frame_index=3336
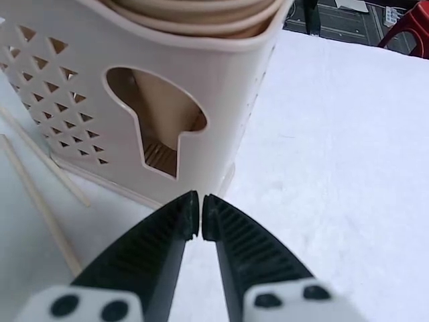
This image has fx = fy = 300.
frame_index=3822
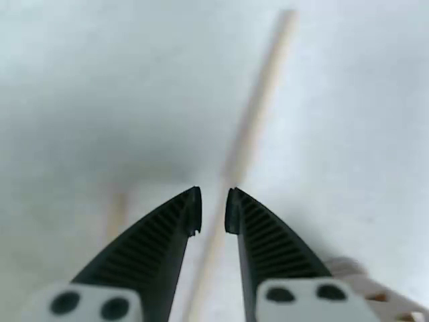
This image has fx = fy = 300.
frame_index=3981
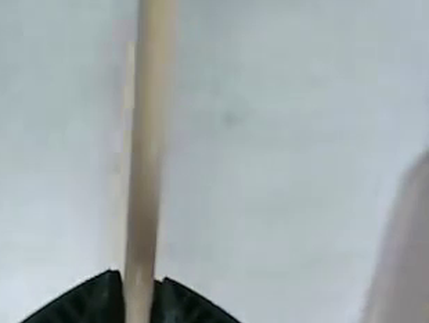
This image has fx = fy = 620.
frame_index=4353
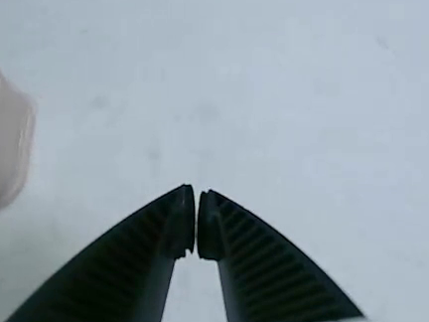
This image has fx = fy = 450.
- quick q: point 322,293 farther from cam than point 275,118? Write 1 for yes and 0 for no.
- 0
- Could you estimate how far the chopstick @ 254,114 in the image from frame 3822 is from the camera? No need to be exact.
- Close to 6 inches.
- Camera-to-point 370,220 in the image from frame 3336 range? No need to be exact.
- Point 370,220 in the image from frame 3336 sits about 10 inches away.
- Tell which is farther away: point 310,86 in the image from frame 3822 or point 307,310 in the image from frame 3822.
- Point 310,86 in the image from frame 3822 is the farther one.
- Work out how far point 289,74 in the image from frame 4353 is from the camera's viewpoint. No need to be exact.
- It's roughly 11 inches from the lens.
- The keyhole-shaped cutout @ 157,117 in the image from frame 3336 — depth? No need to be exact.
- That's 6 inches.
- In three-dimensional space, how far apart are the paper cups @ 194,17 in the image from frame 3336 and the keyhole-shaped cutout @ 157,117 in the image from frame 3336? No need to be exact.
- 3 inches
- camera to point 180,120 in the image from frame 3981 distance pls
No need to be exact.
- I'd estimate 8 inches.
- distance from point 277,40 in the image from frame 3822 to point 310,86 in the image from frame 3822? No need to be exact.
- Estimated: 1 inch.
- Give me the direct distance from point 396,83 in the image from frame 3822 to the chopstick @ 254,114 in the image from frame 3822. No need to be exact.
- roughly 3 inches
